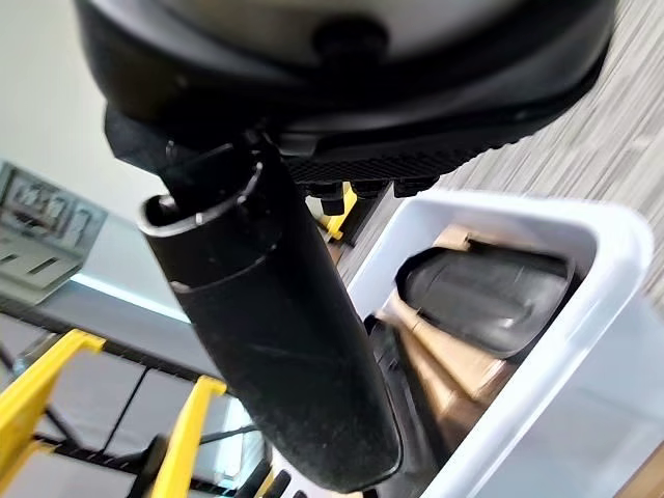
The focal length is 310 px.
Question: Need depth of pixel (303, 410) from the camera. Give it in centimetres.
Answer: Approximately 6.9 cm.

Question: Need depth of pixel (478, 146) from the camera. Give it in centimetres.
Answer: Approximately 6.5 cm.

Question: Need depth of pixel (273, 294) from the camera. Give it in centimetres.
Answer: Approximately 6.1 cm.

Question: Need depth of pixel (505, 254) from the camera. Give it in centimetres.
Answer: Approximately 37.9 cm.

